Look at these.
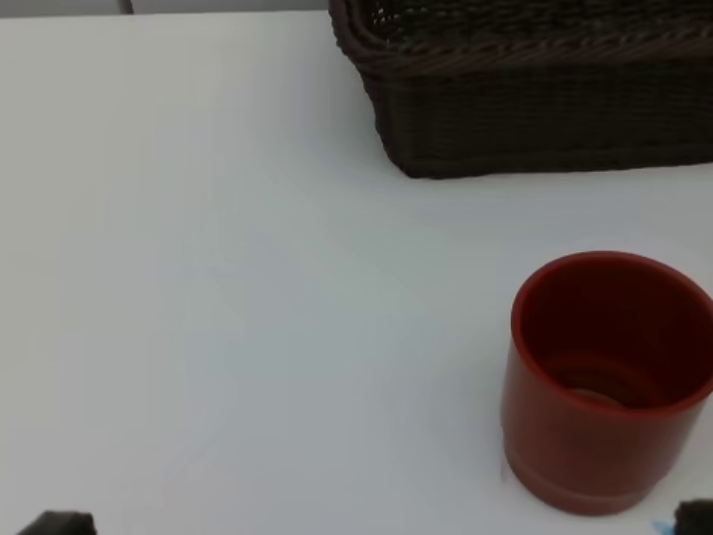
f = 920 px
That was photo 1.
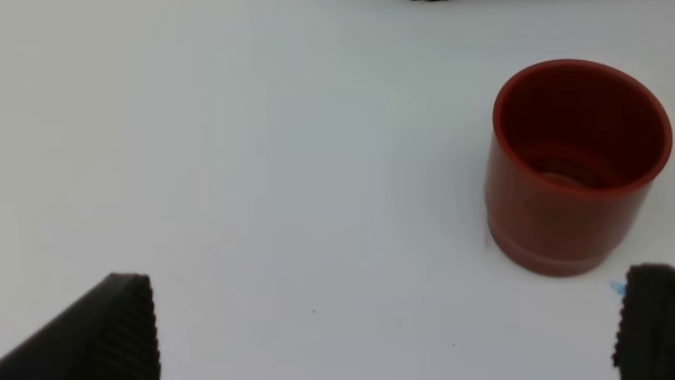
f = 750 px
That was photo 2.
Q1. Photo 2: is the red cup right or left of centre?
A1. right

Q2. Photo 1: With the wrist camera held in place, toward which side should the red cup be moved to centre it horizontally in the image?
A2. left

